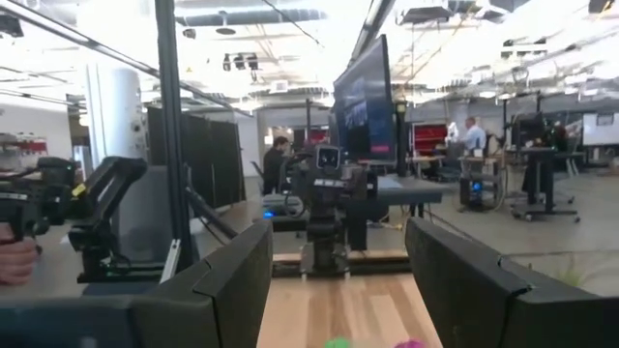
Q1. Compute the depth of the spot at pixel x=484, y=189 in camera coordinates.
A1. Approximately 5.25m

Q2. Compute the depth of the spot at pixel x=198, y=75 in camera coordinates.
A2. Approximately 5.04m

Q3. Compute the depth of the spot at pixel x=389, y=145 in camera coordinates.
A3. Approximately 1.09m

